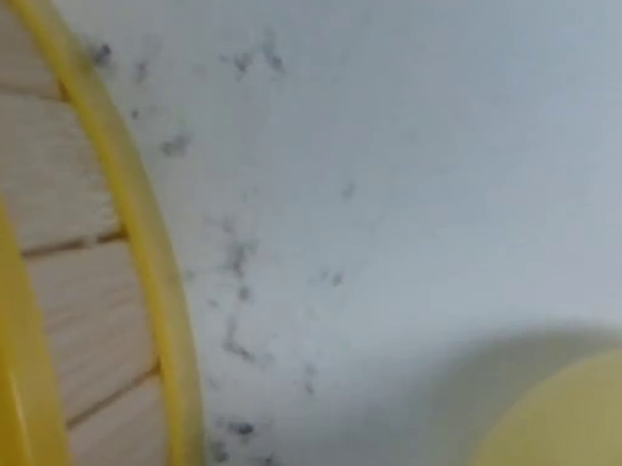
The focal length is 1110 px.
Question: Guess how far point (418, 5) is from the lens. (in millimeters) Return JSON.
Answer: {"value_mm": 150}

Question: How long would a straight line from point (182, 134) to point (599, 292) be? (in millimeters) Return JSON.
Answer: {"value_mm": 61}

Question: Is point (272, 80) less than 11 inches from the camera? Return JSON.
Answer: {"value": true}

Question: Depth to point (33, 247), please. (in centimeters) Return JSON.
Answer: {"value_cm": 11.3}

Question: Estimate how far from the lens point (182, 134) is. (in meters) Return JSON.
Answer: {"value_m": 0.155}

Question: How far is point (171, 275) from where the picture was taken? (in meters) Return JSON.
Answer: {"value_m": 0.153}

